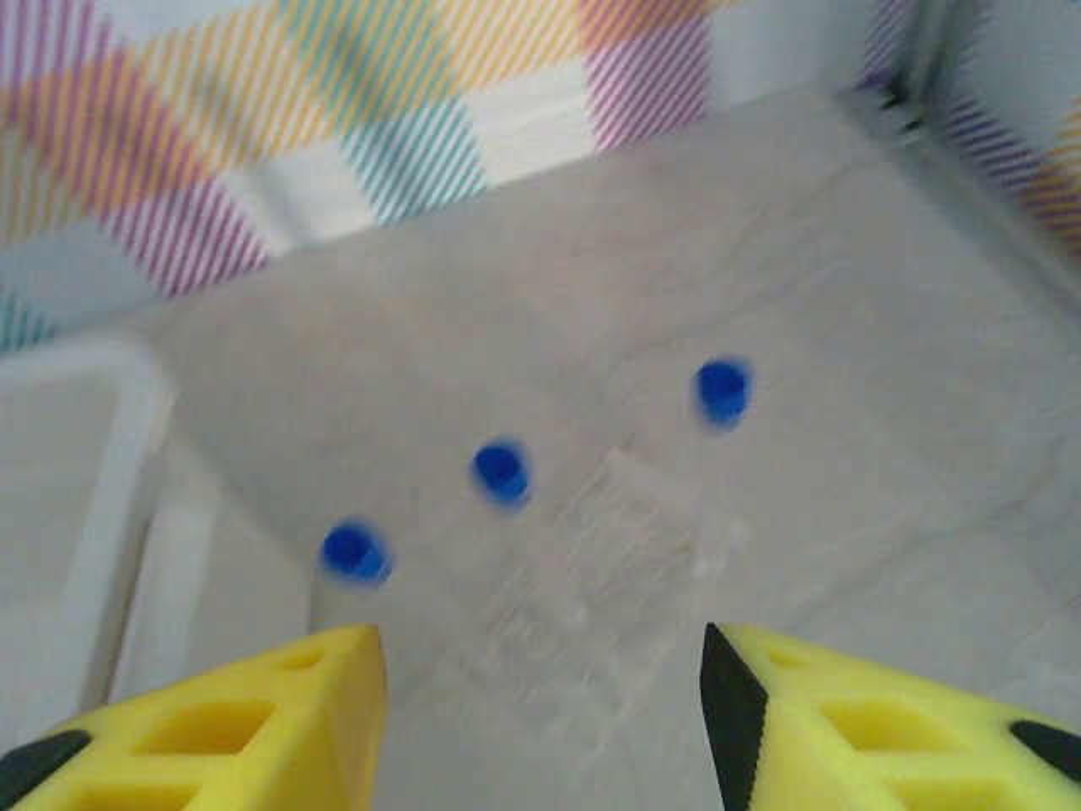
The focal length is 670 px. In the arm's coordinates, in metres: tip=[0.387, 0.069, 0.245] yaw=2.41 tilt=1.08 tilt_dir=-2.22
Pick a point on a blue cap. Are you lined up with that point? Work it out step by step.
Blue cap: at (500, 472)
Where the gripper would land if lowered vertically: (635, 801)
Offset right in the image ≈ -0.022 m
Offset up in the image ≈ 0.071 m
Image right, in the arm's axes = (cos(yaw), sin(yaw)) = (cos(2.41), sin(2.41)) = (-0.744, 0.668)
Image up, in the arm's axes = (-sin(yaw), cos(yaw)) = (-0.668, -0.744)
Move = offset right × image right + offset up × image up = -0.022 × (-0.744, 0.668) + 0.071 × (-0.668, -0.744) = (-0.031, -0.068) m
Target = tip + move = (0.387, 0.069) + (-0.031, -0.068) = (0.356, 0.001) m
Distance to move = √((-0.031)² + (-0.068)²) = 0.075 m
Lined up (within 0.02 m)? 0.075 ≥ 0.02, so no
